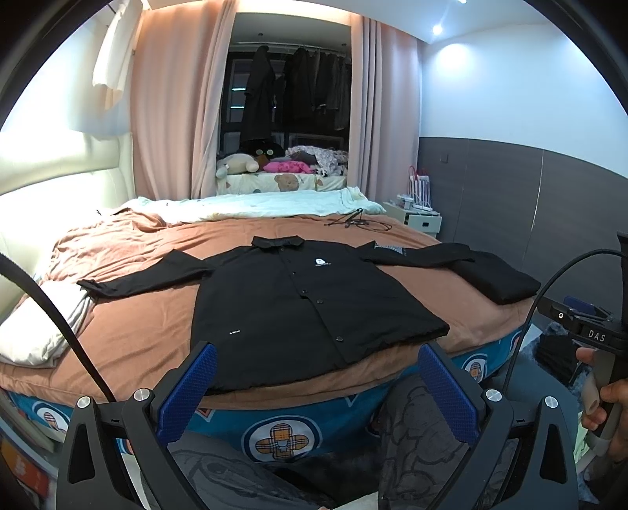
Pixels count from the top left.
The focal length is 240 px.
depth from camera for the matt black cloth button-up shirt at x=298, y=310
Maybe 45.9 centimetres.
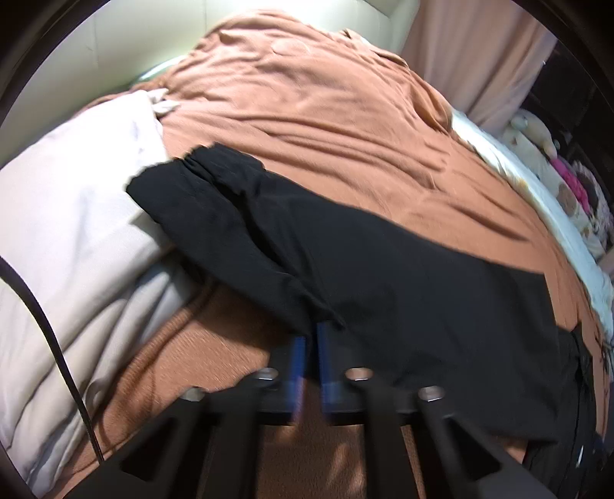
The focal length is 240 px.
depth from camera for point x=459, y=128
Maybe 54.3 centimetres.
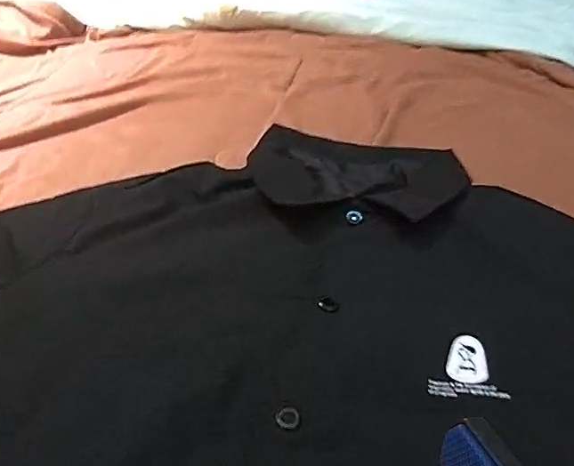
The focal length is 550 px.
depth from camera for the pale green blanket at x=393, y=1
Maybe 114.5 centimetres.
